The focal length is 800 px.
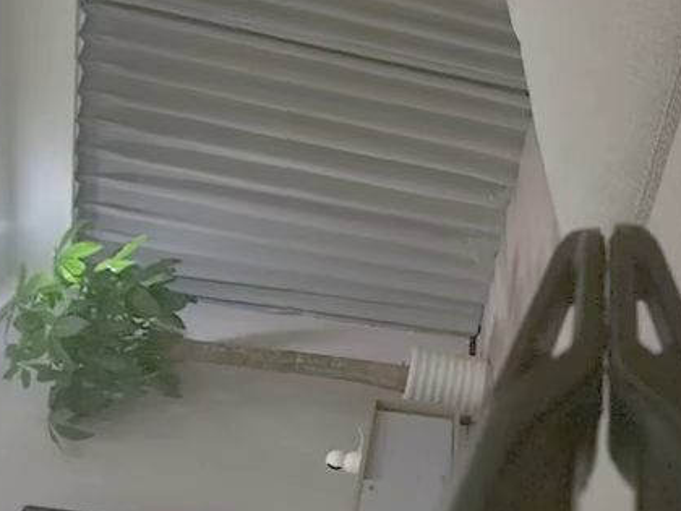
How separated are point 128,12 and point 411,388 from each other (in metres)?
2.057

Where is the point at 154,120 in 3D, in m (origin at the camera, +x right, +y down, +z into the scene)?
(-0.815, -0.627, 4.071)

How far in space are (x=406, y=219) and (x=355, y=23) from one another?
3.267ft

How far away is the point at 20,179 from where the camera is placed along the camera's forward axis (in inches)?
166.32

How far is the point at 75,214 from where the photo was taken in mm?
4331

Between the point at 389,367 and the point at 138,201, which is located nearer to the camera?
the point at 389,367

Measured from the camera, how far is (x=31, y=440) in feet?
11.410

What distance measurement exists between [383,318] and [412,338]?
212 mm

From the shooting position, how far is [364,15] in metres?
3.697

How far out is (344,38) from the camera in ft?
12.337

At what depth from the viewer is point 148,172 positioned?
164.64 inches

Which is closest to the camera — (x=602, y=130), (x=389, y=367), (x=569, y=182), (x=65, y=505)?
(x=602, y=130)

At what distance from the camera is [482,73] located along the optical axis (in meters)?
3.716

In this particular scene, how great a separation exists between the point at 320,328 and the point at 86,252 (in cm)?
110.0

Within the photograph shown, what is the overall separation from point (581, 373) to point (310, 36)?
12.602ft

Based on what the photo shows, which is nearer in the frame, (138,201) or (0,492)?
(0,492)

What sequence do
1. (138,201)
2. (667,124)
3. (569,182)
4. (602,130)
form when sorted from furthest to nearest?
(138,201)
(569,182)
(602,130)
(667,124)

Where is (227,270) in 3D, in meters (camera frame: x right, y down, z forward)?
(-0.524, 0.065, 4.349)

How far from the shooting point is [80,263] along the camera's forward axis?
366.0 centimetres

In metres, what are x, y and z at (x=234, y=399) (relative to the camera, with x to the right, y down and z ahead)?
(-0.411, 0.598, 3.704)

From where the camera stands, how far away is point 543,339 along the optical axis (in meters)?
0.082

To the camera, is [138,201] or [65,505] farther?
[138,201]

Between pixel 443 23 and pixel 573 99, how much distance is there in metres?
3.054
